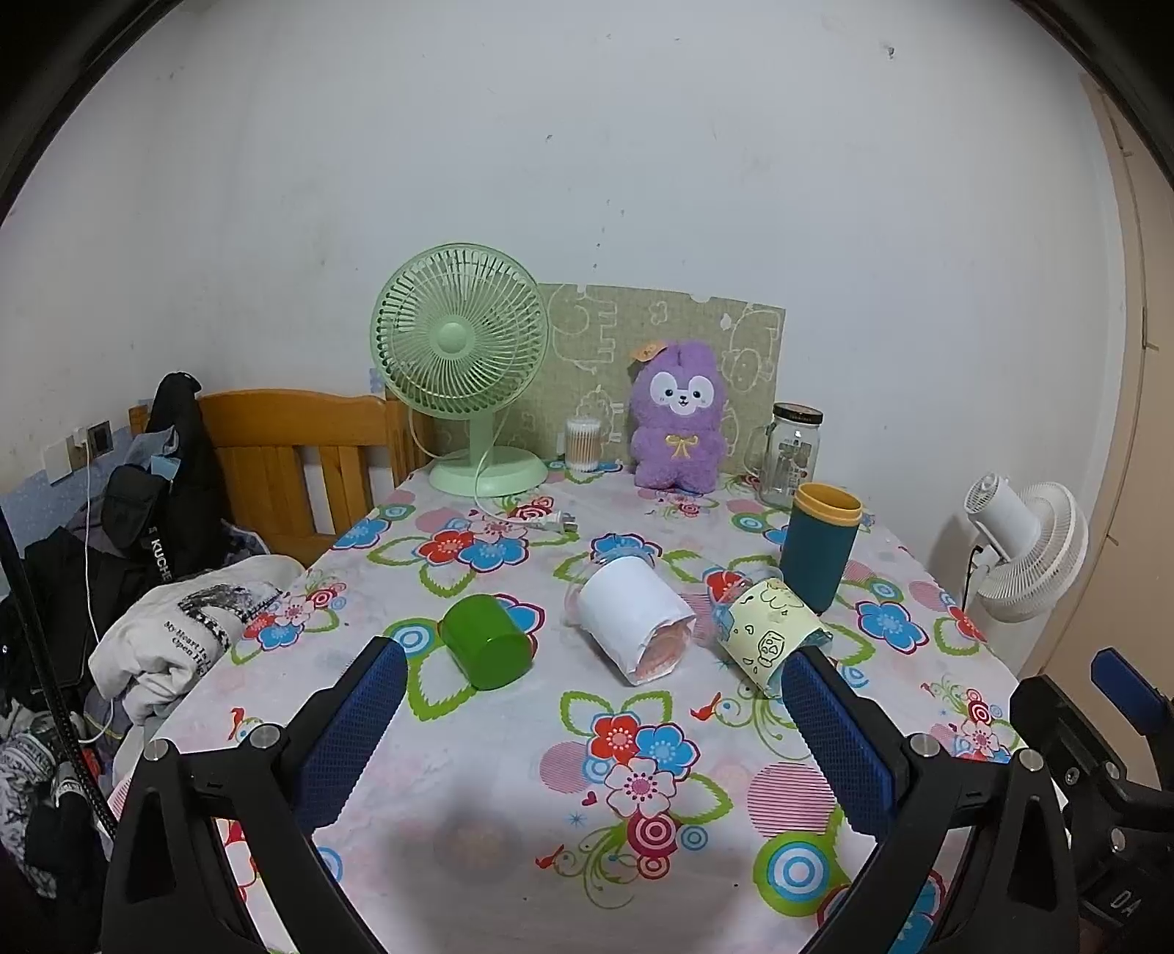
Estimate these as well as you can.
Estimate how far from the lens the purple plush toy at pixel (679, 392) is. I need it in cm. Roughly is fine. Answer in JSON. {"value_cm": 61}
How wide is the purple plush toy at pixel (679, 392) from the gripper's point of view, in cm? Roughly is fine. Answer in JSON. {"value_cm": 13}
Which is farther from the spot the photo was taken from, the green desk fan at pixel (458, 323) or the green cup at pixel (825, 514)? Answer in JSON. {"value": "green desk fan"}
